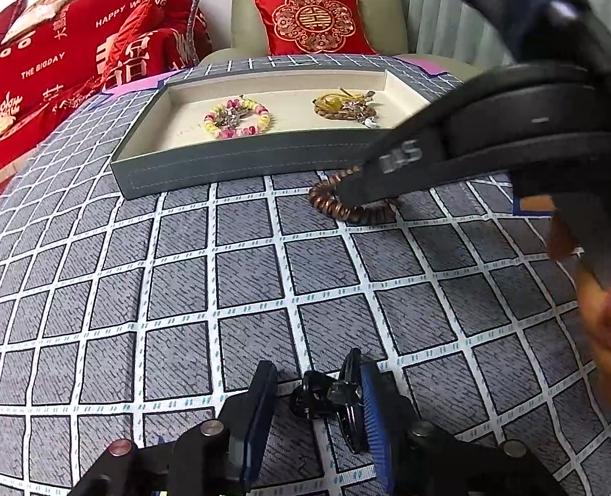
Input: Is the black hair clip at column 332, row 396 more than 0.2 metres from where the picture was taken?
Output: No.
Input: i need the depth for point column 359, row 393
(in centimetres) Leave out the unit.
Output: 10.0
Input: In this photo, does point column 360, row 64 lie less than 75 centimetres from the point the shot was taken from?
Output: Yes.
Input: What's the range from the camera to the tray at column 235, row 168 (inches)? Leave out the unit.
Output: 8.4
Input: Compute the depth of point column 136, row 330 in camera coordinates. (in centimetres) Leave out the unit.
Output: 13.7
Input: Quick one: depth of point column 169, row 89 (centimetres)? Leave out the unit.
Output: 33.0
